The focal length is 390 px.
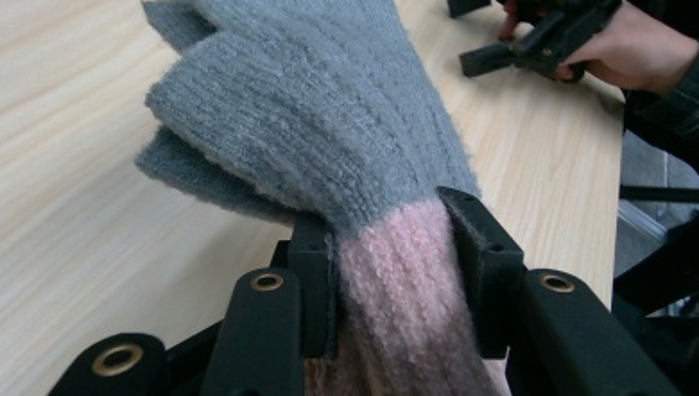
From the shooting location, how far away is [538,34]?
0.31m

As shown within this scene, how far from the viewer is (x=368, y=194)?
88mm

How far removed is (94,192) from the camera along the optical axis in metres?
0.19

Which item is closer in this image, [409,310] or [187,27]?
[409,310]

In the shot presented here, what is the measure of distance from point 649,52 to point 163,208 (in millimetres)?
405

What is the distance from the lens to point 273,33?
104 mm

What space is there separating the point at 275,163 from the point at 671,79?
41.2cm

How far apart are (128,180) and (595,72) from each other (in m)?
0.41

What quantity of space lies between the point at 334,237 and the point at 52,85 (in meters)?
0.21

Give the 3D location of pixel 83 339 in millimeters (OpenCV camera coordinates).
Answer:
(-112, 60, 164)

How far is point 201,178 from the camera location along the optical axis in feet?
0.33

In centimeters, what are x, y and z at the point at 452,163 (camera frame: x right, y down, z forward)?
(3.3, -1.1, 12.2)

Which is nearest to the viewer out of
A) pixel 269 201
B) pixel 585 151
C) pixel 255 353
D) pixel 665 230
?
pixel 255 353

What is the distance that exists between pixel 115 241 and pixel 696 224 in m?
0.56

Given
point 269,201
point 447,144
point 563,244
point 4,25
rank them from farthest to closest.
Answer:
point 563,244 → point 4,25 → point 447,144 → point 269,201

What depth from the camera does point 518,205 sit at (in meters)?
0.29

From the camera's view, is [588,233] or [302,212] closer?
[302,212]

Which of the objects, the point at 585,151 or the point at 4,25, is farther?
the point at 585,151

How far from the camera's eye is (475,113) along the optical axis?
328 mm

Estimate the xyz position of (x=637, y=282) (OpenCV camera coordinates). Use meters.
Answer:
(0.378, 0.111, 0.505)

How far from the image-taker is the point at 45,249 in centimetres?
17.4

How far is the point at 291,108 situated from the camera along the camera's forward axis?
0.09 m
